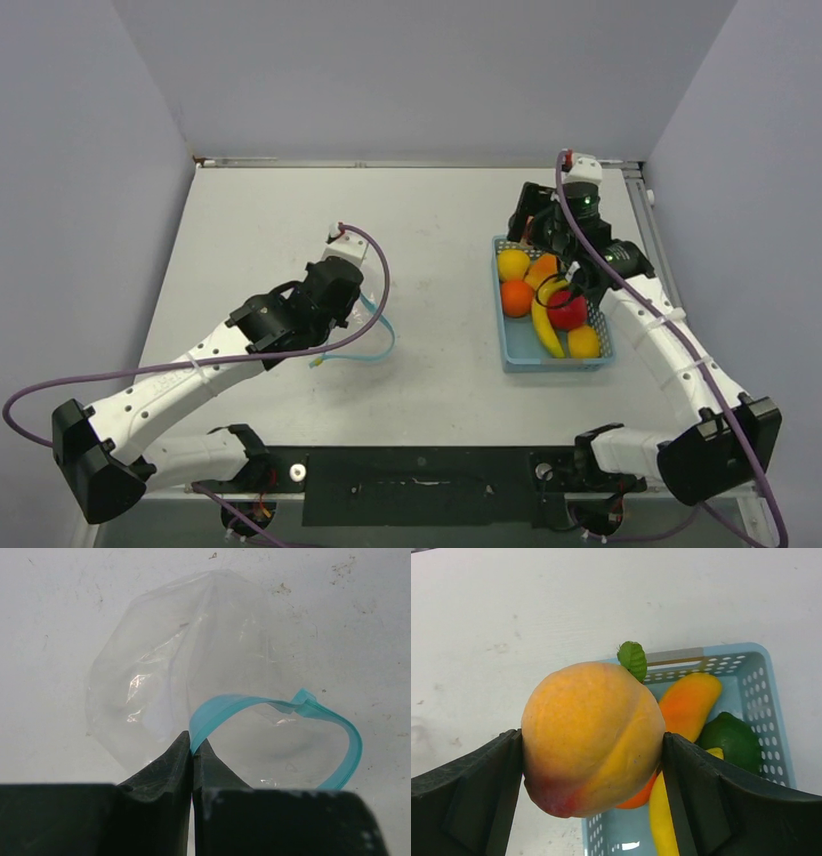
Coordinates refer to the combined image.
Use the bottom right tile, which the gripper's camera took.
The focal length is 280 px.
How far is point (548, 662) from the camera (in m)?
0.420
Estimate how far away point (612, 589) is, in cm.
42.2
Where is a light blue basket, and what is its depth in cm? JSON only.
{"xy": [765, 682], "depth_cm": 29.5}
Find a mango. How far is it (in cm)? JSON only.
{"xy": [691, 699], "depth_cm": 31.9}
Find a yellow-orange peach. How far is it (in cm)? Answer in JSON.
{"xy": [593, 736], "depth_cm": 11.9}
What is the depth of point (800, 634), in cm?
36.3
